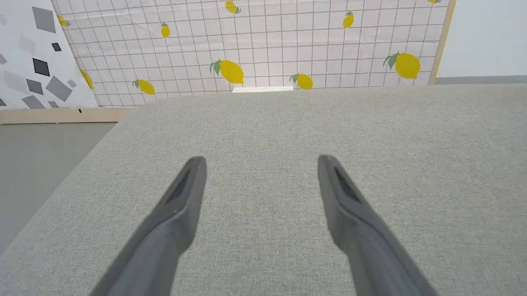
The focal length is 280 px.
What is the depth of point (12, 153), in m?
1.109
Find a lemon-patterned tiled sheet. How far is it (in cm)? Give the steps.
Position in the image: (197, 20)
Edges: (64, 25), (443, 25)
Span in pixels = 443 - 64 = 379 px
Physical span ≈ 123.2 cm
Depth = focal length × physical span / span in pixels = 280 × 123.2 / 379 = 91.0 cm
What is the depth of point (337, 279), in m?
0.217
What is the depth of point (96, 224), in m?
0.292
